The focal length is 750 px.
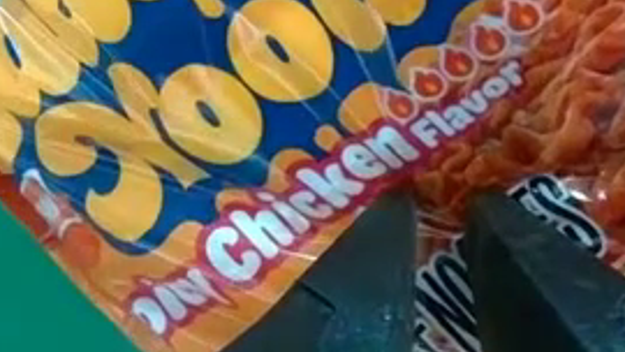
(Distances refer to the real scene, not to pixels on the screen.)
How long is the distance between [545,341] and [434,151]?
0.033m

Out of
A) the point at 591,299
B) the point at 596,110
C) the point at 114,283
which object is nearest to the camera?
the point at 591,299

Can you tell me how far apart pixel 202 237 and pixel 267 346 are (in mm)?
48

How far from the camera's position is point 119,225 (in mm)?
116

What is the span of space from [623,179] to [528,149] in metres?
0.013

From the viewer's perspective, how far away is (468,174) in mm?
103

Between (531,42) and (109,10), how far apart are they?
0.056m

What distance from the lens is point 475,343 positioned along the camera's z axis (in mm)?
106

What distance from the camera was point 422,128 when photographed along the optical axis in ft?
0.332

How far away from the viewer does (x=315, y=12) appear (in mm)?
98

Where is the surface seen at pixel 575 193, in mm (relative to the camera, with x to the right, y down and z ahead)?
(36, 2, 100)

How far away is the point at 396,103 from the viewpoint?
0.328ft

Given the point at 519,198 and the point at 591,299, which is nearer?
the point at 591,299

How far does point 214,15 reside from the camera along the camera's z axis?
0.101 metres

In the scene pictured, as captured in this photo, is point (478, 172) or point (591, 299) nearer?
point (591, 299)

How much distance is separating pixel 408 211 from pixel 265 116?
2.3cm

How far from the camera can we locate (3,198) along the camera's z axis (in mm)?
122

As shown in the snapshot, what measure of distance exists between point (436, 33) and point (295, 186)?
0.096ft

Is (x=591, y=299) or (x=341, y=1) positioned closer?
(x=591, y=299)

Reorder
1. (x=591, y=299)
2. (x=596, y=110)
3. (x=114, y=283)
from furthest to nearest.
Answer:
(x=114, y=283), (x=596, y=110), (x=591, y=299)

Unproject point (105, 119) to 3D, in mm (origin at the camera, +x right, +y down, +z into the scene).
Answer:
(-29, -8, 110)

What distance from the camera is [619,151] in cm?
9.6

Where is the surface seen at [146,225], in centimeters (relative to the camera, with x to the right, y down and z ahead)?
(-2.4, 0.7, 11.5)
